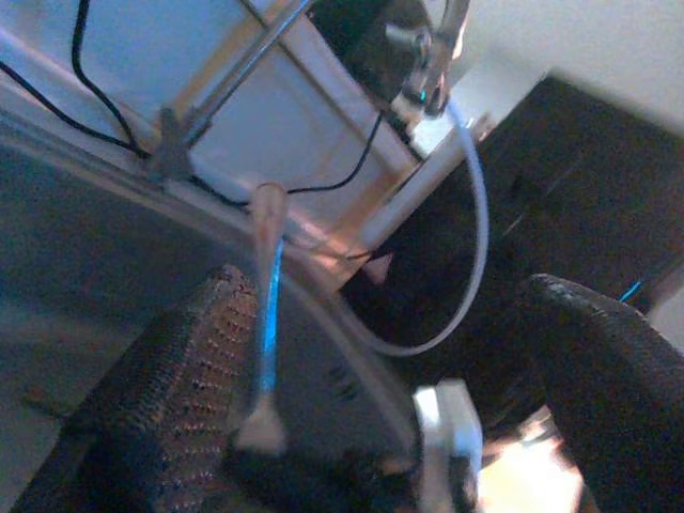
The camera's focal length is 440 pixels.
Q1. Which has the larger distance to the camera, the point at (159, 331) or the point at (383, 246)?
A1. The point at (383, 246).

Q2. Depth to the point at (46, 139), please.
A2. 0.353 meters.

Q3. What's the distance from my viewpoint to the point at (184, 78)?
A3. 0.439 meters.

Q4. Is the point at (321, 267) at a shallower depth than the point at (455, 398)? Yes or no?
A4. No.

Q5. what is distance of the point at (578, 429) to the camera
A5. 0.076 meters.

